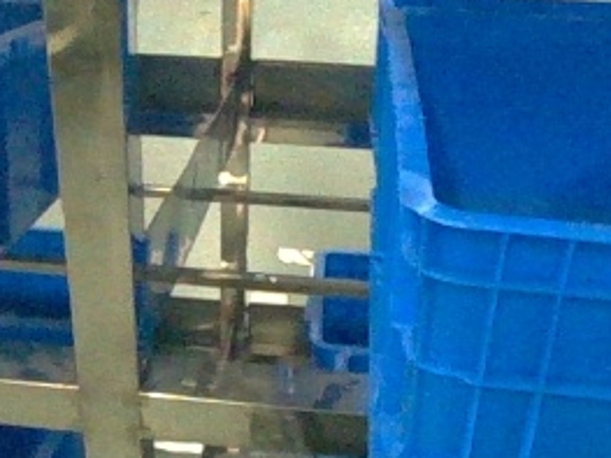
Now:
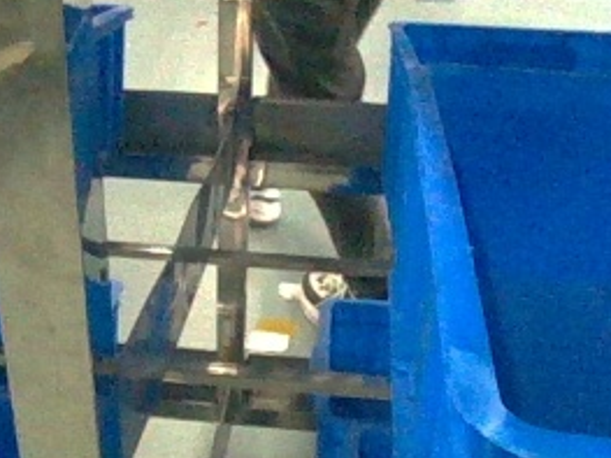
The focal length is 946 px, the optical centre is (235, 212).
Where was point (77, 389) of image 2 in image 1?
[118, 228]
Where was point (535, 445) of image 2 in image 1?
[455, 213]
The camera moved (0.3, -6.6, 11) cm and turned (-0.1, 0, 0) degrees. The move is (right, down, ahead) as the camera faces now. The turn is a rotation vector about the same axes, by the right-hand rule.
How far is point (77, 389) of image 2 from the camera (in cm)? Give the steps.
Same point in image 1: (118, 228)
Lens distortion: small
Corrected for the turn = (118, 228) rotated by (0.1, 0, 0) degrees = (118, 226)
Parallax in y = 226 − 389 = -163 px
Pixels from centre = 226 − 212 = 14 px
Depth = (focal length × move down − pixels from centre × move ahead) / parallax = (946 × (-6.6) − 14 × 11) / (-163) = (-6243.6 − 154) / (-163) = -6397.6 / (-163) = 39.2 cm
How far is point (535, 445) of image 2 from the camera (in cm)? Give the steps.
Same point in image 1: (455, 213)
Lens distortion: small
Corrected for the turn = (455, 213) rotated by (0.1, 0, 0) degrees = (455, 211)
Parallax in y = 211 − 445 = -234 px
Pixels from centre = 211 − 212 = -1 px
Depth = (focal length × move down − pixels from centre × move ahead) / parallax = (946 × (-6.6) − (-1) × 11) / (-234) = (-6243.6 − (-11)) / (-234) = -6232.6 / (-234) = 26.6 cm
